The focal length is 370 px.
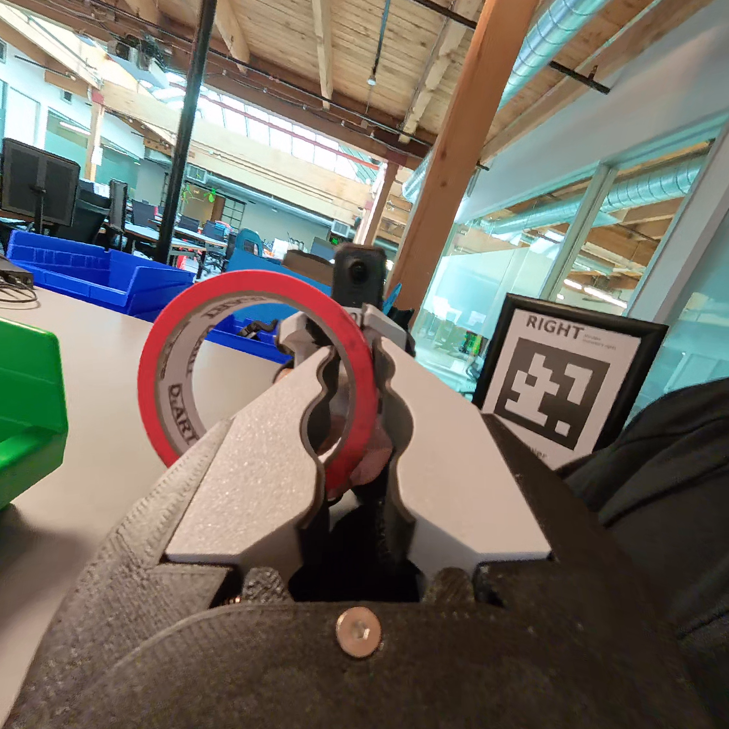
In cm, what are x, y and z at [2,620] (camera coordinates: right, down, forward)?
(-15.6, 11.1, 14.9)

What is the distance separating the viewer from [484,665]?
45mm

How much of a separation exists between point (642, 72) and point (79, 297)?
364.4 cm

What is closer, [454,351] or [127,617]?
[127,617]

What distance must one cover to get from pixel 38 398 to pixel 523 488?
245 millimetres

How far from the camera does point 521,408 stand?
2.168 ft

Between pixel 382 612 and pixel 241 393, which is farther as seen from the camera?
pixel 241 393

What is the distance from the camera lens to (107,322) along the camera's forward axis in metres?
0.543

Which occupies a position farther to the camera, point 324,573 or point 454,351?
point 454,351

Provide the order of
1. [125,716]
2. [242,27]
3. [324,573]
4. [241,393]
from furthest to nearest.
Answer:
[242,27] → [241,393] → [324,573] → [125,716]

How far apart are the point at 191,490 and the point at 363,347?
0.077 meters

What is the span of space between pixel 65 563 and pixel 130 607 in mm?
186

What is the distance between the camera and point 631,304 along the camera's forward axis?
2.128 m

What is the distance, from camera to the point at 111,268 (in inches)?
35.86

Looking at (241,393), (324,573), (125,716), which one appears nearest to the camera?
(125,716)

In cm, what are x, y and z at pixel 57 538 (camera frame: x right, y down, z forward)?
(-16.9, 9.7, 19.4)

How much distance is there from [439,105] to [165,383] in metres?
5.471

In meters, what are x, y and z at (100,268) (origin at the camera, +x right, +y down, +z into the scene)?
(-0.624, -0.221, 0.874)

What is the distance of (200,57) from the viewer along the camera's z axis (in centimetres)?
131.4

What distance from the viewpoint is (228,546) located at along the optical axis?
6.3 cm

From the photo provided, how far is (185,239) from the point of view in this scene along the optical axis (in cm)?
498.6

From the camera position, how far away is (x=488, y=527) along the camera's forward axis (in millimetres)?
66

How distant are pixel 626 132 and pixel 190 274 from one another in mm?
3109
